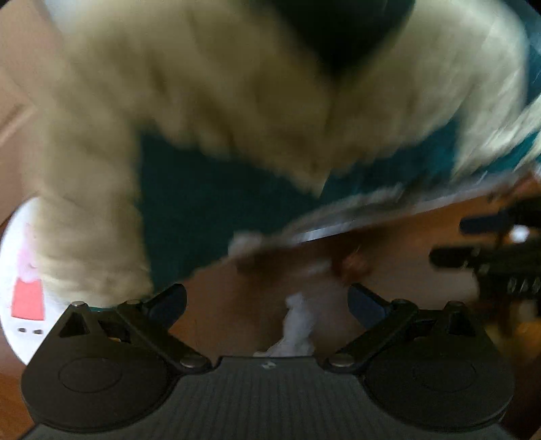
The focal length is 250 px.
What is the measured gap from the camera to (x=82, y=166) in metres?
0.066

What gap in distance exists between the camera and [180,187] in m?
0.101

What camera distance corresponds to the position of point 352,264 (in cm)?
35.8

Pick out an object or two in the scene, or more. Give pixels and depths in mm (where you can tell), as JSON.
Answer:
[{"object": "crumpled white tissue", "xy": [299, 325], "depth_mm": 332}, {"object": "pink cartoon pig", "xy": [24, 281]}, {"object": "teal bin", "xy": [338, 37]}]

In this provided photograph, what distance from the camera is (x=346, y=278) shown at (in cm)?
38.3

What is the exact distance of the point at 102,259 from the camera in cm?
9.6

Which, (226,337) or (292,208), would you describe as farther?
(226,337)

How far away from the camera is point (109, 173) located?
0.075m

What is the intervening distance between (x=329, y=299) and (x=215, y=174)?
1.079 ft

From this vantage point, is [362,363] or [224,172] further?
[224,172]

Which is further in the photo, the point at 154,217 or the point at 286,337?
the point at 286,337

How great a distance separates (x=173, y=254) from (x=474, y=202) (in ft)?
1.918

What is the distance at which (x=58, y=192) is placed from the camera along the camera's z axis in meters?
0.064

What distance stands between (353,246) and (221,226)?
31.2 centimetres

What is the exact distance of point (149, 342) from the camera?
65mm

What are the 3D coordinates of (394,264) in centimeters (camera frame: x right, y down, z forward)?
(21.2, 6.9, 38.9)

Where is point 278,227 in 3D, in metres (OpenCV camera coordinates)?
(0.007, 0.003, 0.183)

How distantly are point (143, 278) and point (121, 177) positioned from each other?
67 mm
